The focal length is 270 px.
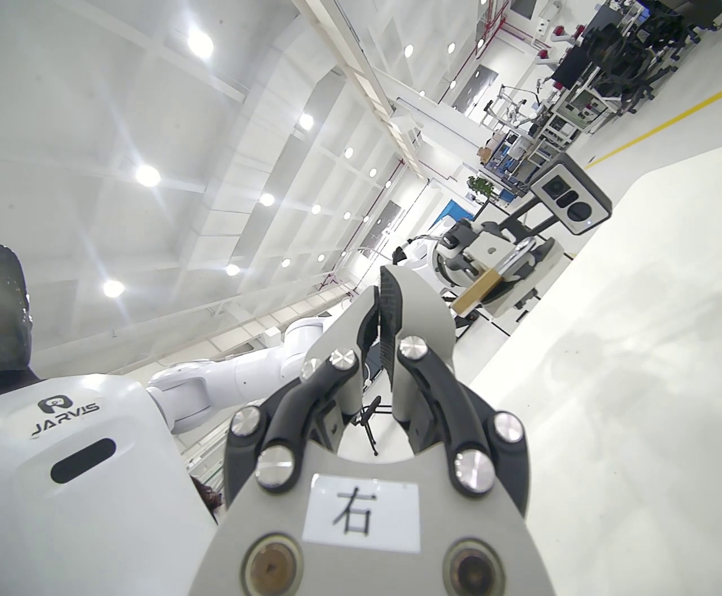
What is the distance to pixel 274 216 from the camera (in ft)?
14.763

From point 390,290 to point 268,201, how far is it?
4.571 meters

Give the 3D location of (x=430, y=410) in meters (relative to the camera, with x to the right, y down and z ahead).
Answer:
(0.019, 0.035, 0.073)

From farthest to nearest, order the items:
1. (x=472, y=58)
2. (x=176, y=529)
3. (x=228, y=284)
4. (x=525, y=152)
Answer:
(x=472, y=58) > (x=525, y=152) > (x=228, y=284) > (x=176, y=529)

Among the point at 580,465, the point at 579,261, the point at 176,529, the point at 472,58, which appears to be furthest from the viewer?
the point at 472,58

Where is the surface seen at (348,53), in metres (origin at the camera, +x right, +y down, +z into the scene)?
(-0.141, -2.758, 3.130)

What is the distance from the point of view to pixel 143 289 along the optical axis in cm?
351.4

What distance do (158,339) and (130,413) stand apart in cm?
480.9

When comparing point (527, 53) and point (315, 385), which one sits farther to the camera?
point (527, 53)

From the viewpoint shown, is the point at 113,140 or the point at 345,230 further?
the point at 345,230

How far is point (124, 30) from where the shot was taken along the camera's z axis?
6.392ft

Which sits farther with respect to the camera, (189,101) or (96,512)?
(189,101)

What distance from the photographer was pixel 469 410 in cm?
6.8

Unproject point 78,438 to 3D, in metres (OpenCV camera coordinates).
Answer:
(-0.325, 0.178, 0.277)

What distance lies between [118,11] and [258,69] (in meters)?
1.432

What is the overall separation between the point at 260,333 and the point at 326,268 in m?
2.209

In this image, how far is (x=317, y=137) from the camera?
4.230 m

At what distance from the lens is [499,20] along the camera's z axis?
5594 mm

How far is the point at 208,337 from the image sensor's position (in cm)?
498.8

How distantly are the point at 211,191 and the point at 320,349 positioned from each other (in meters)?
4.056

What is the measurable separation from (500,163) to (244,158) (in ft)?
15.825

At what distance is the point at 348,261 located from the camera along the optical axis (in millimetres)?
6610

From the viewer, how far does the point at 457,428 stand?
0.064 metres
